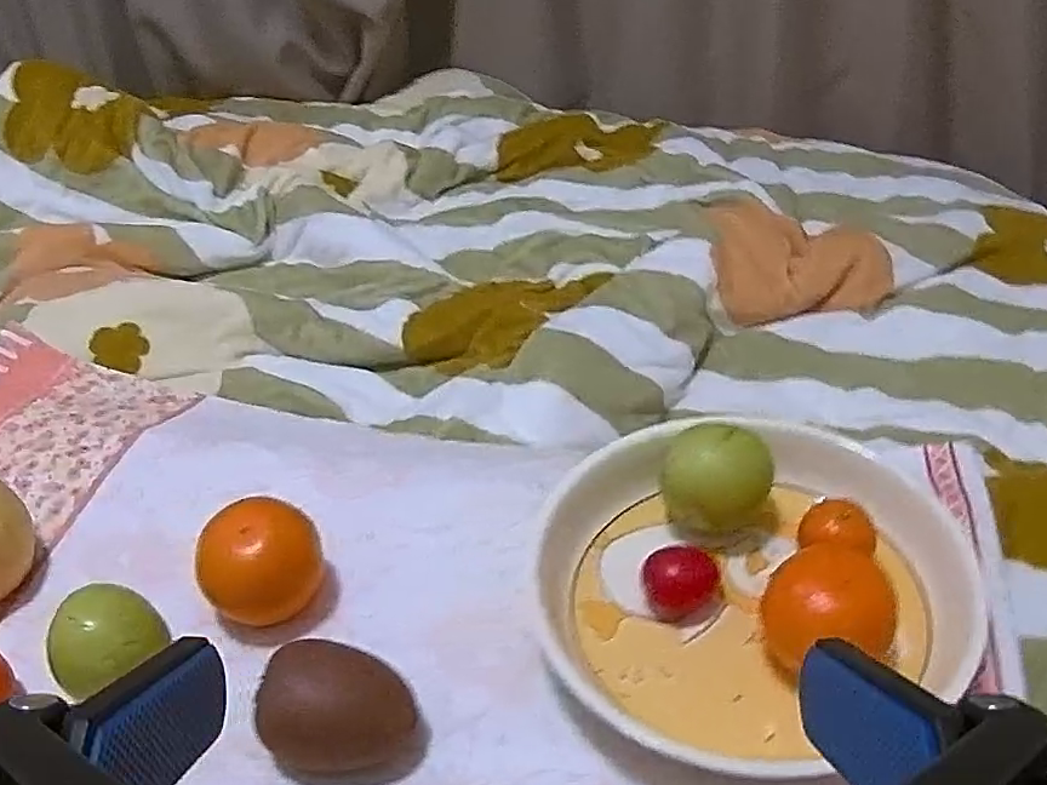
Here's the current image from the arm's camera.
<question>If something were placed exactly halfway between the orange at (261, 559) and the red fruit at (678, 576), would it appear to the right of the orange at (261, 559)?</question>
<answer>yes</answer>
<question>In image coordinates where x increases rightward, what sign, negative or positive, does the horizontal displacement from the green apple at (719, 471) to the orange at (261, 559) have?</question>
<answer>negative</answer>
